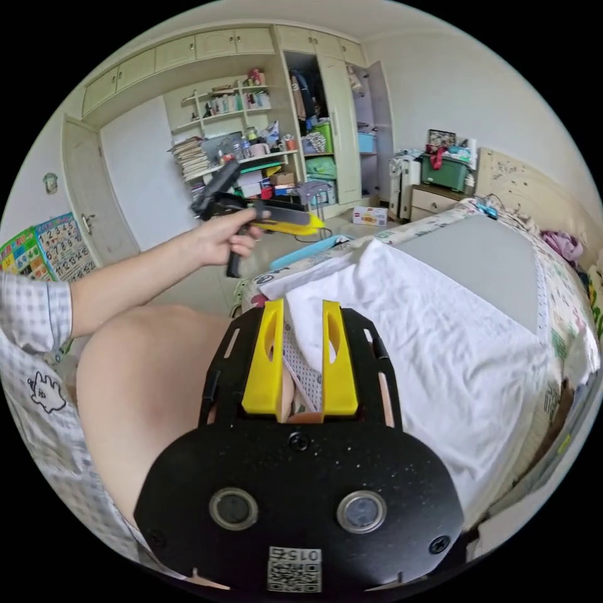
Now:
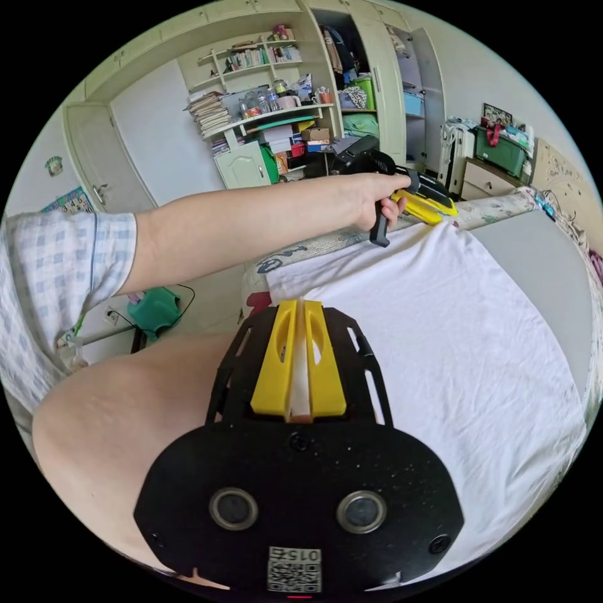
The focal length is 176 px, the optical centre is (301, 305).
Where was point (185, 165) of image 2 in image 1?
[165, 206]
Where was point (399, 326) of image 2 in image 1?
[351, 300]
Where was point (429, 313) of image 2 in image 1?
[369, 292]
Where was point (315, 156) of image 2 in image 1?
[282, 198]
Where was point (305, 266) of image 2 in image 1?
[291, 278]
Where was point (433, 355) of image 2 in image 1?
[375, 311]
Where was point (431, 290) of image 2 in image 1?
[370, 281]
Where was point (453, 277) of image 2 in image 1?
[385, 272]
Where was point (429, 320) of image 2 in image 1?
[370, 295]
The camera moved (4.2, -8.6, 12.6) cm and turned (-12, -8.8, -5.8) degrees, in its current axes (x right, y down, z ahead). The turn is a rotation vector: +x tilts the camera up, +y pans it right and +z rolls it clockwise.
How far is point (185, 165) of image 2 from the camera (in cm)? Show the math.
In image 1: (165, 206)
Lens distortion: too large to triangulate
Depth ≈ 131.7 cm
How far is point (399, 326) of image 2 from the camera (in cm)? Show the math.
In image 1: (351, 300)
Lens distortion: too large to triangulate
Depth ≈ 17.3 cm
